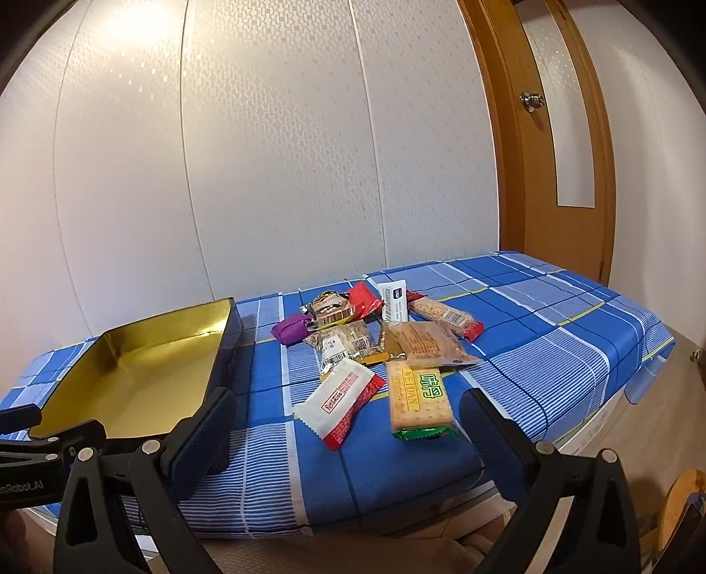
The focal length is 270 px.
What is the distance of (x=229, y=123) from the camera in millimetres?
411

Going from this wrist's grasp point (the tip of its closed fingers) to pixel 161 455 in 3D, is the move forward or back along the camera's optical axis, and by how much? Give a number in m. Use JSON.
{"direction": "back", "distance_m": 0.073}

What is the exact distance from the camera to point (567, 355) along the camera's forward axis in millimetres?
231

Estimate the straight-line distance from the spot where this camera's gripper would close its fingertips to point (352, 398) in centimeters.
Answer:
9.7

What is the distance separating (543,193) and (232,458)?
1.019 metres

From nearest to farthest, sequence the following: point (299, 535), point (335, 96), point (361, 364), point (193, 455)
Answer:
1. point (193, 455)
2. point (299, 535)
3. point (361, 364)
4. point (335, 96)

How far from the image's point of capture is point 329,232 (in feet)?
1.823

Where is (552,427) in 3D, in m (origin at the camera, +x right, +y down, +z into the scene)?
(0.186, 0.108, 0.176)

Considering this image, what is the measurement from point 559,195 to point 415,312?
0.847m

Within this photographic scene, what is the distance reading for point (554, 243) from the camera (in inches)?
29.68

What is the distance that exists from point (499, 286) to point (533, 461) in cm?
44.0

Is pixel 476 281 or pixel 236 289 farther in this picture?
pixel 236 289

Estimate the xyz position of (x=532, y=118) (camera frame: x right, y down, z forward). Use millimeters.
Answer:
(596, -607, 555)

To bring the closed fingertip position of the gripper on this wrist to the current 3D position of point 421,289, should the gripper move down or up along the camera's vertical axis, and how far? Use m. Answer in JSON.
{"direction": "up", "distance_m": 0.068}

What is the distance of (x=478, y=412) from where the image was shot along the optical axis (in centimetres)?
8.6

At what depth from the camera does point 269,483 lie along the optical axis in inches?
6.36

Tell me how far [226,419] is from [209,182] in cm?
51.8

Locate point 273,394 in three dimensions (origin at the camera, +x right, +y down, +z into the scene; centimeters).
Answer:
(-7.5, 8.8, 26.0)

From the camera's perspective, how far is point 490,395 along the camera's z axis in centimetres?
21.4

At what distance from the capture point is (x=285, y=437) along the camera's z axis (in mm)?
207

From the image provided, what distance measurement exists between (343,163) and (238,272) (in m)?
0.316

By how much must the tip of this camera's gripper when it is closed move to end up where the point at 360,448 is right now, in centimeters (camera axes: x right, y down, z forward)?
(0.9, 7.2, 6.0)

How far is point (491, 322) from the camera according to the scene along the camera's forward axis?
1.064ft

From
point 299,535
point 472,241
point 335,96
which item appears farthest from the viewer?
point 472,241

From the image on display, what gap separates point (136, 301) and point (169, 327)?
0.220m

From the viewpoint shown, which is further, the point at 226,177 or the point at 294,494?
the point at 226,177

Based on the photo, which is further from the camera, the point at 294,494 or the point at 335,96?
the point at 335,96
